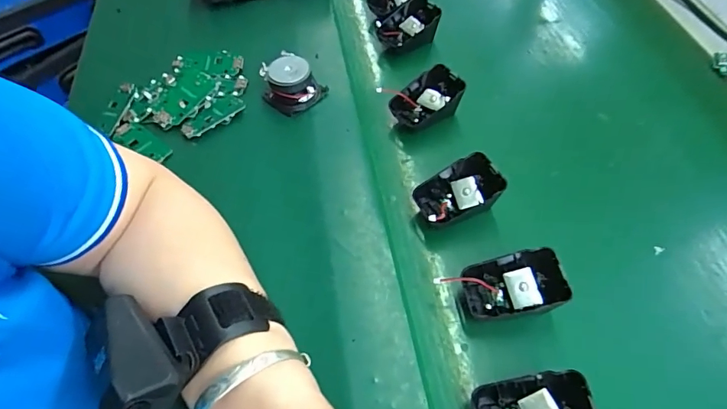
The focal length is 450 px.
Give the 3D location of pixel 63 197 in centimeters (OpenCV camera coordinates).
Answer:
(-15.9, -0.4, 23.7)

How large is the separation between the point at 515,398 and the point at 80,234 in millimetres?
283

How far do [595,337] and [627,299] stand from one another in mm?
42

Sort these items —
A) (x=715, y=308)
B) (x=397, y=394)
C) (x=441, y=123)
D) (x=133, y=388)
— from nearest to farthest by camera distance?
(x=133, y=388) < (x=397, y=394) < (x=715, y=308) < (x=441, y=123)

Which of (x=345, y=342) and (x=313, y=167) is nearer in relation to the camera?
(x=345, y=342)

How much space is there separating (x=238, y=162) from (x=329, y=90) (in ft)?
0.39

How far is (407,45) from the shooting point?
0.50 meters

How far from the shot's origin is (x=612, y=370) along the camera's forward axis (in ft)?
1.16

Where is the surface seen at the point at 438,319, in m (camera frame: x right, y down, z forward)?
(0.056, 0.086, 0.335)

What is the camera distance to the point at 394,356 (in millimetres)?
311

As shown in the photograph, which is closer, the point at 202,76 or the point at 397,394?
the point at 397,394

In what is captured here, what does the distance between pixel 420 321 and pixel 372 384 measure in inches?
2.29

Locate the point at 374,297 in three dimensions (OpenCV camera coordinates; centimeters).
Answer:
(0.8, 7.0, 33.7)

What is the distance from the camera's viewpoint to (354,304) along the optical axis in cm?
33.3

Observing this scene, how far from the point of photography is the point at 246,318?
0.790 feet

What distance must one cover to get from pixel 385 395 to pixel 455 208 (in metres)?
0.16

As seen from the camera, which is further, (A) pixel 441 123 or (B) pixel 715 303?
(A) pixel 441 123

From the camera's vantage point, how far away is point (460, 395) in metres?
0.31

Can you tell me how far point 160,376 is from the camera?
0.672 feet

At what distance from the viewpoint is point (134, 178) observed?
11.12 inches

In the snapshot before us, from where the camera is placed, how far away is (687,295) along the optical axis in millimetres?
353

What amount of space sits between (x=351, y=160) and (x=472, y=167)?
0.11 meters

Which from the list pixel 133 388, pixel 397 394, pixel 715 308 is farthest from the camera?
pixel 715 308
